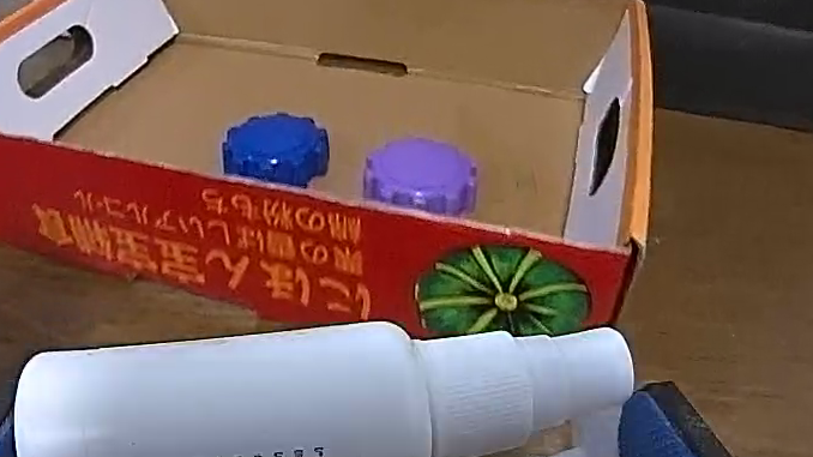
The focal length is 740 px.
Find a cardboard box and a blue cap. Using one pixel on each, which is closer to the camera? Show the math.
Cardboard box: at (32, 95), depth ≈ 38.7 cm
Blue cap: at (285, 149), depth ≈ 35.0 cm
Comparison: 35.0 < 38.7
Closer to the camera: blue cap
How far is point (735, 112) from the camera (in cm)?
39.8
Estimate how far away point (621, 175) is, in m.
0.26
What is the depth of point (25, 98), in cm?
37.5
